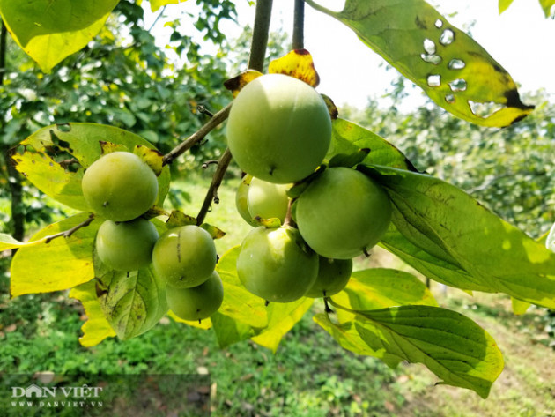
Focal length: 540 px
The width of the green persimmon fruit seen at (278,129) is 5 cm.
The width across the green leaf seen at (71,159) works out to 5 cm.
Ranking the green persimmon fruit seen at (278,129) and the fruit stem seen at (214,186) by depth, the farther comes out as the fruit stem.
